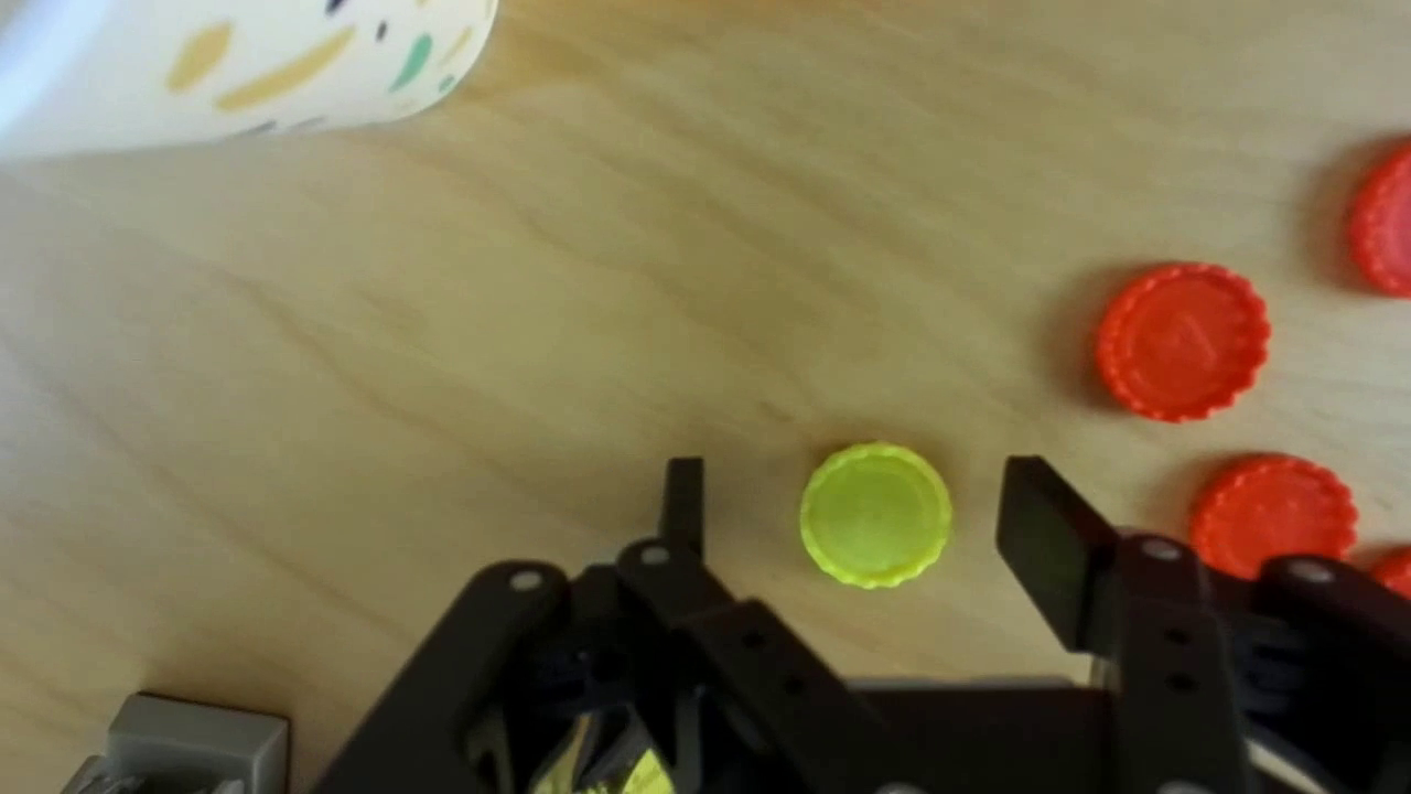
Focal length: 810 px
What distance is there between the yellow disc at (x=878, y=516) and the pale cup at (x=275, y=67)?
133 millimetres
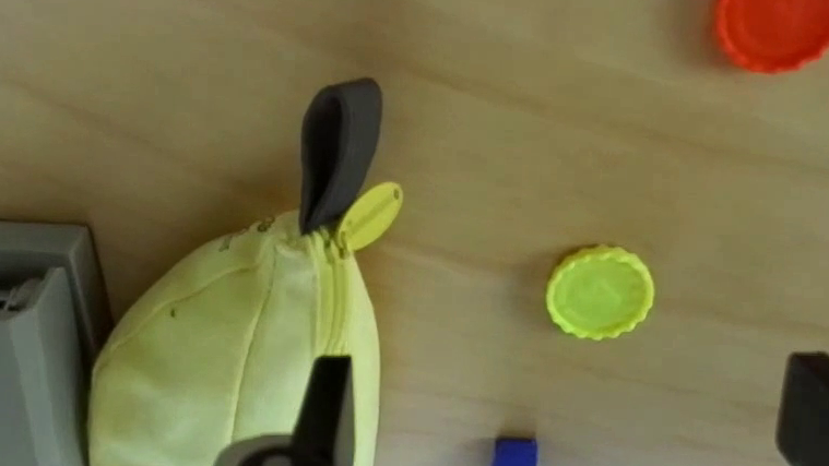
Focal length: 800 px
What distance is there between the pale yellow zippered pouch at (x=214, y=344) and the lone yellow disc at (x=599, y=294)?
115 millimetres
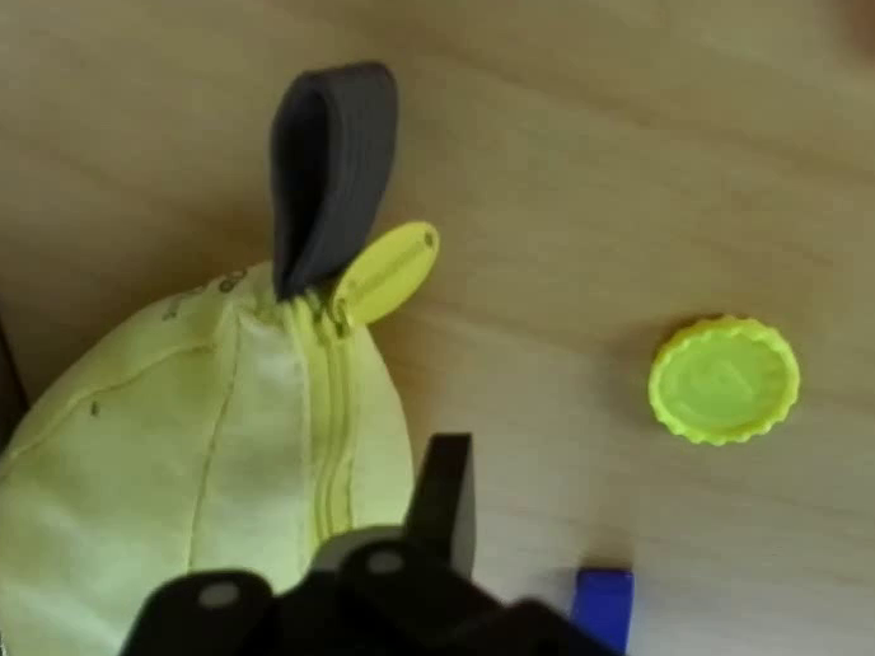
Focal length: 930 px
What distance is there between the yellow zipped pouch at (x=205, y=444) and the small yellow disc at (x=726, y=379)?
106 millimetres
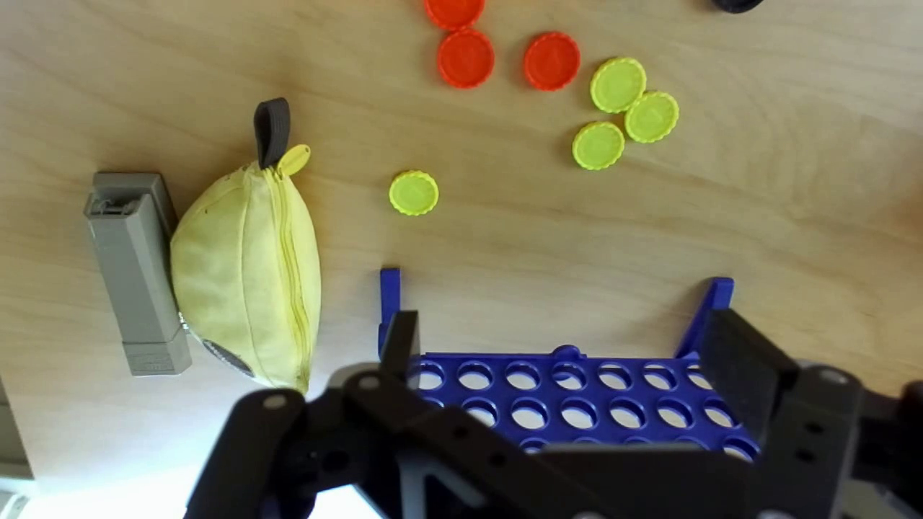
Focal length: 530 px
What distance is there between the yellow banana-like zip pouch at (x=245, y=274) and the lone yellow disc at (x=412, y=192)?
118 millimetres
